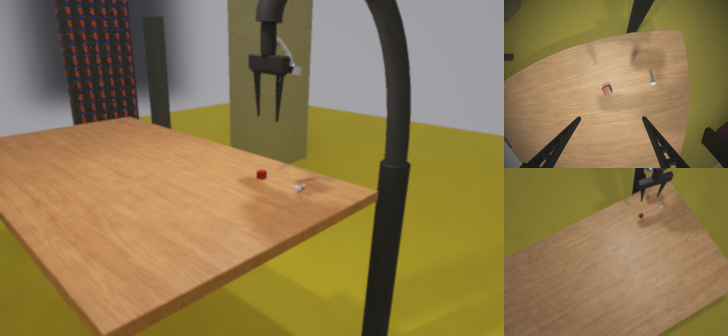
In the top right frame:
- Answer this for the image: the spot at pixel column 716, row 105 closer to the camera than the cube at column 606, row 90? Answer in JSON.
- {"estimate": false}
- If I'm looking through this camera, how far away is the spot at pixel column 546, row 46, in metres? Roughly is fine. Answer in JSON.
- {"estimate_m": 1.01}
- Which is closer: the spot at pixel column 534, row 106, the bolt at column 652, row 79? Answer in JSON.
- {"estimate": "bolt at column 652, row 79"}
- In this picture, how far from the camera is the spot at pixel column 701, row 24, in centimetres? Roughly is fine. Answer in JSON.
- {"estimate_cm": 88}
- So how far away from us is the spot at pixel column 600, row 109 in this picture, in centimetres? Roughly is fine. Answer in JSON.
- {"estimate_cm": 31}
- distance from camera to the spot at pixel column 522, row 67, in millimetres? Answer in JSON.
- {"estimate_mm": 1060}
